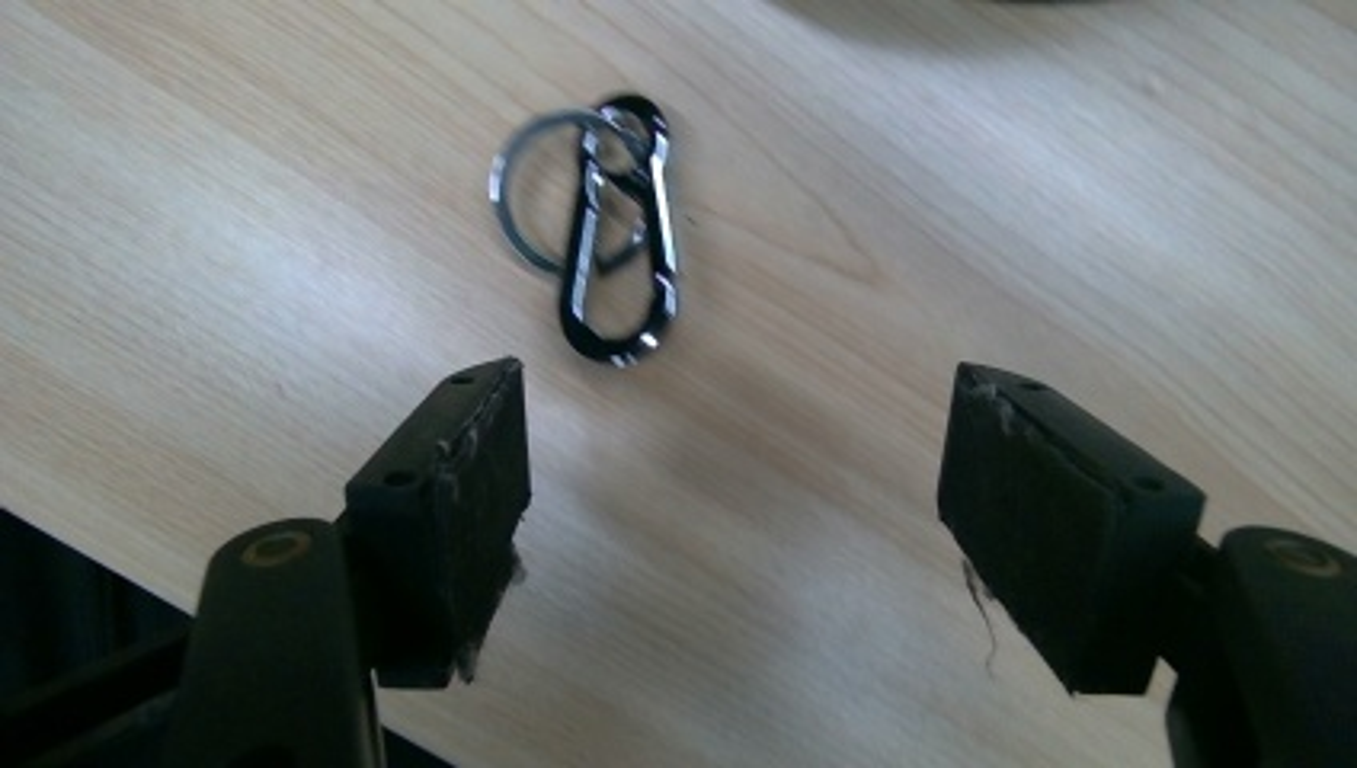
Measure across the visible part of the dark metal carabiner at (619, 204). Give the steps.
Real span ≈ 4.9 cm
Edge pixels: (619, 97), (619, 366)
Span in the image = 366 − 97 = 269 px
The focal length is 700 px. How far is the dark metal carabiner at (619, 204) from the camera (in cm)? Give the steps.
Distance = focal length × real span / span in the image = 700 × 4.9 / 269 = 12.8 cm
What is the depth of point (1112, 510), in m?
0.066
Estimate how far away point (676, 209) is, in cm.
13.2
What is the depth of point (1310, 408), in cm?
13.5
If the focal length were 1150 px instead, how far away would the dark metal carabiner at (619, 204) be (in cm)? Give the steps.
Distance = focal length × real span / span in the image = 1150 × 4.9 / 269 = 20.9 cm
